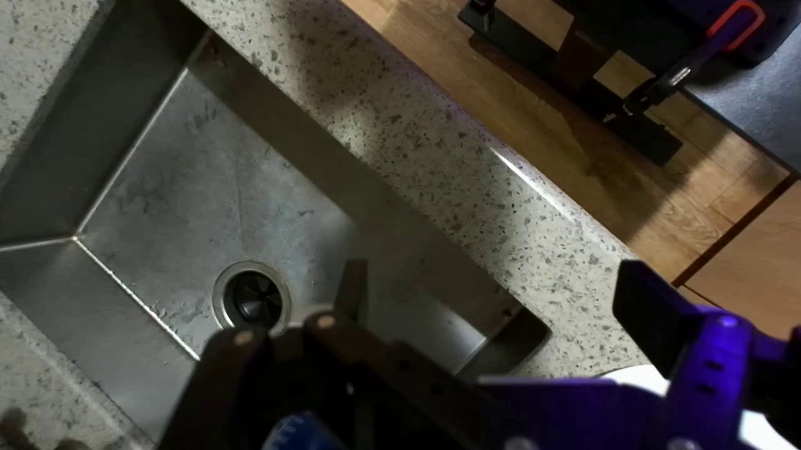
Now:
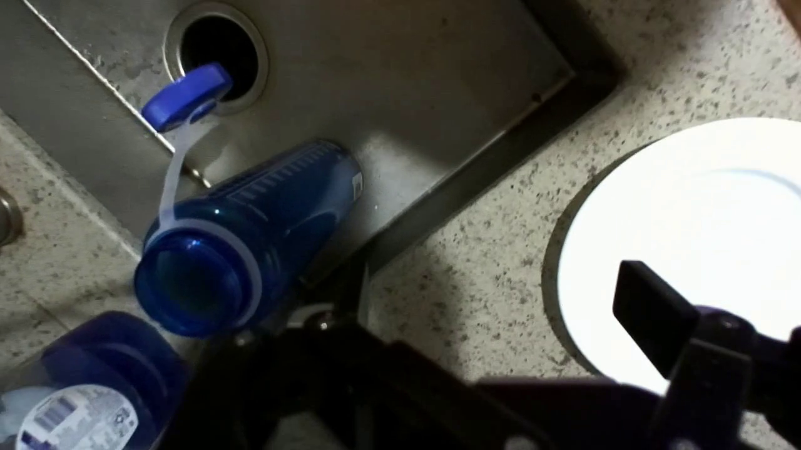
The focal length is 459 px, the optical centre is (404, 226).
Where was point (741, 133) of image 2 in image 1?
[649, 373]
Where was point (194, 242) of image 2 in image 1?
out of view
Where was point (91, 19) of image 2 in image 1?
[158, 283]
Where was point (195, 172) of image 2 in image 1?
hidden
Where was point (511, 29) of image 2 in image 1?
[476, 261]
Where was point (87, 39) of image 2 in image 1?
[155, 297]
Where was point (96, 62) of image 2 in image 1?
[161, 313]
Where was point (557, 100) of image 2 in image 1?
[519, 322]
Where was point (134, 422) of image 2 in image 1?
out of view
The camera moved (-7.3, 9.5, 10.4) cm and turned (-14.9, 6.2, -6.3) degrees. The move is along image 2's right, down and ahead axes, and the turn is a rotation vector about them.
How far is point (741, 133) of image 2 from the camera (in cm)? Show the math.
Same point in image 1: (649, 373)
Lens distortion: small
Corrected for the turn = (649, 373) rotated by (14.9, -6.2, 6.3) degrees = (568, 266)
Disparity in x = 568 - 741 = -173 px
Pixels from centre = 568 - 404 = 164 px
Depth = (focal length × move right - pixels from centre × move ahead) / disparity = (459 × (-7.3) - 164 × 10.4) / (-173) = (-3350.7 - 1705.6) / (-173) = -5056.3 / (-173) = 29.2 cm
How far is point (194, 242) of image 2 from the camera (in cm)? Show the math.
Same point in image 1: out of view, so can't triangulate
Depth ≈ 26.0 cm
